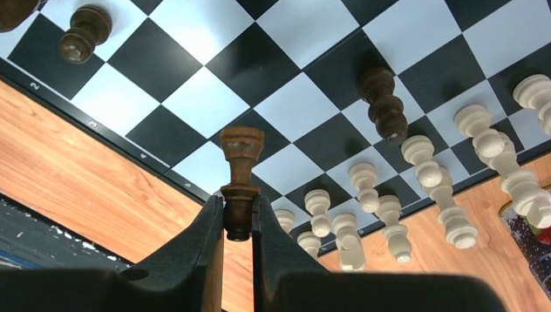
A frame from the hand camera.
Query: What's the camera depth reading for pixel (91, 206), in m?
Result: Around 0.259 m
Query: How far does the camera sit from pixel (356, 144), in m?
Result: Around 0.209 m
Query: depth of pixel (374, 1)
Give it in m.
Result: Around 0.155 m
